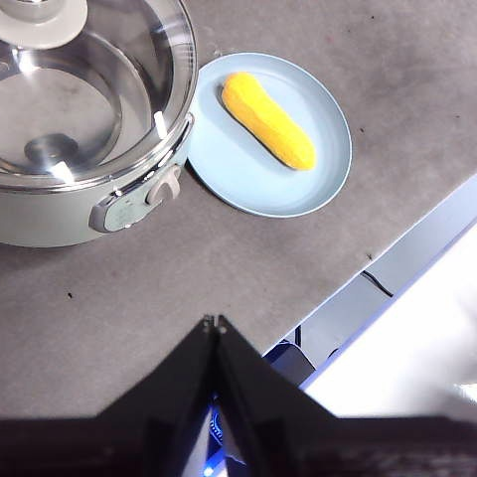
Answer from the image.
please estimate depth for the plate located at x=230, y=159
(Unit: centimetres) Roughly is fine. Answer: 49 centimetres.
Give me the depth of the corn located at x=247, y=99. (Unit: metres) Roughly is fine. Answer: 0.49 metres.
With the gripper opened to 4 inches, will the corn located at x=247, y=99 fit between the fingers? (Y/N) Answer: Y.
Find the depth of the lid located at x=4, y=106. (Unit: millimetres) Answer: 414 millimetres.
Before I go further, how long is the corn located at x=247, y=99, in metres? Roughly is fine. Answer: 0.14 metres.
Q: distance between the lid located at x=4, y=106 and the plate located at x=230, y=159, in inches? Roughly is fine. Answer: 9 inches.
